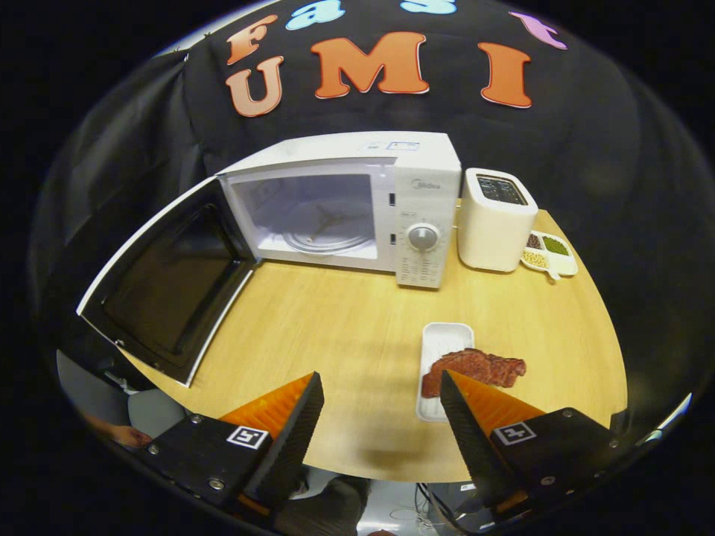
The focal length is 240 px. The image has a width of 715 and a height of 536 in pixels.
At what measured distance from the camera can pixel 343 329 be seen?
38.2cm

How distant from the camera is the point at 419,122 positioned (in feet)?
1.916

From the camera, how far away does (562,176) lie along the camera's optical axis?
518 millimetres

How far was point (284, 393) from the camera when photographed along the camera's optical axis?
111 mm

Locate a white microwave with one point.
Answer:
(371, 205)

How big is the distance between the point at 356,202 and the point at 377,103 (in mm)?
381

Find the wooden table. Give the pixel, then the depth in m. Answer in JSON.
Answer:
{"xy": [334, 327], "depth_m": 0.386}

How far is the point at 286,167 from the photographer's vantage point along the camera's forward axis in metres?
0.342

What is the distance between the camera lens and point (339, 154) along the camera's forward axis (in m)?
0.327

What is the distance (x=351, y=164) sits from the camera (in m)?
0.314

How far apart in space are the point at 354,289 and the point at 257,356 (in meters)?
0.222

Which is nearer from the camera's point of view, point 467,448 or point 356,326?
point 467,448

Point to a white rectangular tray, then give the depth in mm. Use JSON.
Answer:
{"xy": [442, 339], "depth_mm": 332}

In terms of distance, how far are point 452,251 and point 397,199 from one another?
0.839ft

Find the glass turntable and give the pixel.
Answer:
(326, 231)

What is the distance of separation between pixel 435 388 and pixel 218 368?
0.345 m

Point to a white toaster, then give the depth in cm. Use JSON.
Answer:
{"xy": [494, 219], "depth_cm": 35.5}

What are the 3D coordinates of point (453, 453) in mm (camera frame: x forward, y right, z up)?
(201, 115, -270)

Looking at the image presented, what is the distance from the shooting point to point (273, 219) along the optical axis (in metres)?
0.545

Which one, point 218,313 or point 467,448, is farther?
point 218,313

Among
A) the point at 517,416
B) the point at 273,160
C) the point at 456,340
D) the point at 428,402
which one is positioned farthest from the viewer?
the point at 273,160

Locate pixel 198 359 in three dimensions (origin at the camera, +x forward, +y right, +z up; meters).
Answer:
(0.337, -0.288, -0.181)
